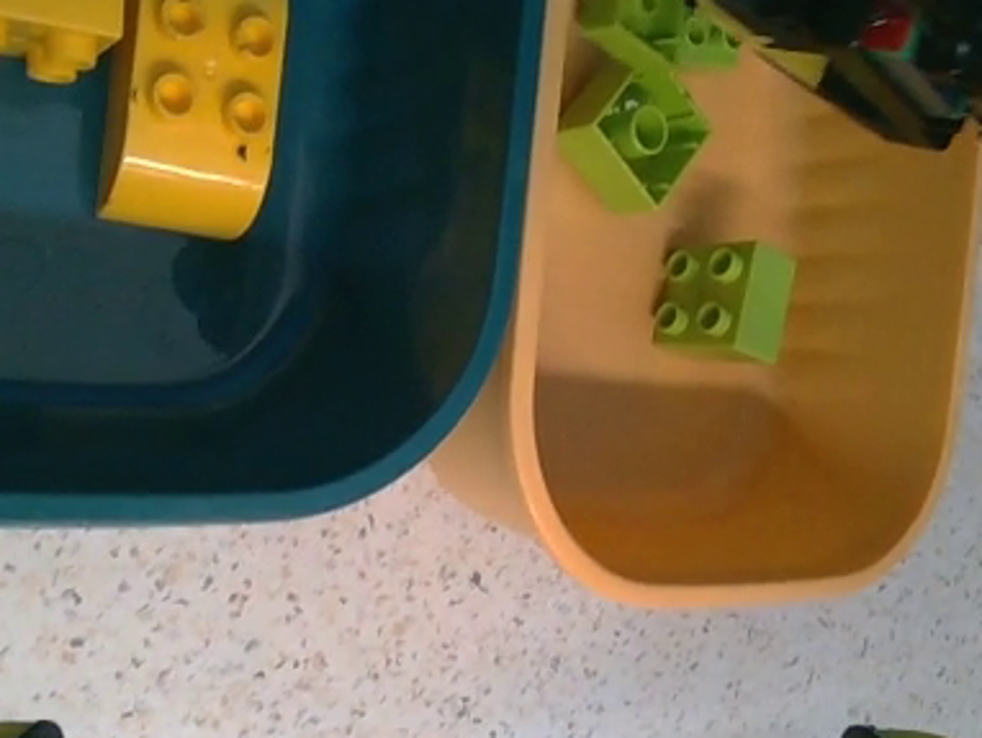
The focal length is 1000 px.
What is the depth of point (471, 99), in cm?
20.5
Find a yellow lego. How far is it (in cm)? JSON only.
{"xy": [199, 57], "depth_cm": 20.5}
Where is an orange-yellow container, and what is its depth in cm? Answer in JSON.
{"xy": [674, 477], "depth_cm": 31.4}
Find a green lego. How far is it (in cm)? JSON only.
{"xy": [726, 297], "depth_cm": 28.7}
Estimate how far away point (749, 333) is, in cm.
28.3
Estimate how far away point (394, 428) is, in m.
0.194
